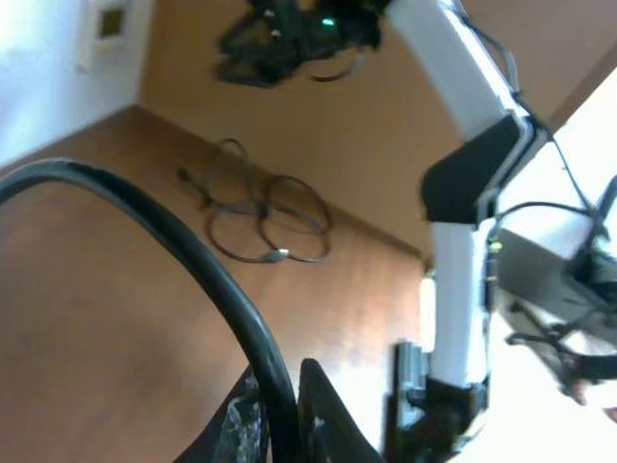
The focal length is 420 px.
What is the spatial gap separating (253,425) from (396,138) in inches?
35.53

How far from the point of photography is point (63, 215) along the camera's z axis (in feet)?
2.139

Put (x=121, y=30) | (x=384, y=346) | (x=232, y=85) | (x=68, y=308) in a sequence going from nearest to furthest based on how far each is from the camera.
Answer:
(x=68, y=308)
(x=384, y=346)
(x=121, y=30)
(x=232, y=85)

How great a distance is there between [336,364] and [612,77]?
715 mm

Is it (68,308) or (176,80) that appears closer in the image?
(68,308)

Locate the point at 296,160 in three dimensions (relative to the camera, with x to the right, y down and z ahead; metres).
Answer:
(-0.031, -0.171, 1.003)

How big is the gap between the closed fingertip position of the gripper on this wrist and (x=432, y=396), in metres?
0.478

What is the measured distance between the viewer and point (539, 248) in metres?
2.640

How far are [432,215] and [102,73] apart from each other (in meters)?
0.726

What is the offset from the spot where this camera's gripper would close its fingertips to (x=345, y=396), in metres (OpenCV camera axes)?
(0.059, 0.213, 0.529)

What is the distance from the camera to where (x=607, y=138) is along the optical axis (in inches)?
81.82

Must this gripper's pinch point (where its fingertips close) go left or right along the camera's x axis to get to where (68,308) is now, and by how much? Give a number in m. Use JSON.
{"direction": "left", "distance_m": 0.313}

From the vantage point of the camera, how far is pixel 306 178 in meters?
1.020

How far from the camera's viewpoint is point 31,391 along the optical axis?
44.5 cm

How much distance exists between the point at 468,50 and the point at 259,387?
1.447 feet

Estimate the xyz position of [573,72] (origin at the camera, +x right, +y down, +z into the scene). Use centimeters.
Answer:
(48.7, -29.2, 77.9)

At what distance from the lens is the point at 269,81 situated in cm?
54.0

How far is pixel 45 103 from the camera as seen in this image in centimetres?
70.2

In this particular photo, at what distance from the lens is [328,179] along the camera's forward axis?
1.009 metres

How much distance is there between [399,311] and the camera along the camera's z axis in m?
0.832

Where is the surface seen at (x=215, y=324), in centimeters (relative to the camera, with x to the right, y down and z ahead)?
(-14.0, 13.9, 61.8)

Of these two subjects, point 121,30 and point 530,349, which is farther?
point 530,349

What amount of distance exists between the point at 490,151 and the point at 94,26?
0.700m

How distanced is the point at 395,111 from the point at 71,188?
64.5cm

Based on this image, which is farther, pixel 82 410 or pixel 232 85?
pixel 232 85

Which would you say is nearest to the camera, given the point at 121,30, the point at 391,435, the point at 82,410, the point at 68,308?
the point at 82,410

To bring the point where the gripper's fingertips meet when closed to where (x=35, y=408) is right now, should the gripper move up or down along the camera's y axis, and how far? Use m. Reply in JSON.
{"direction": "down", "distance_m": 0.157}
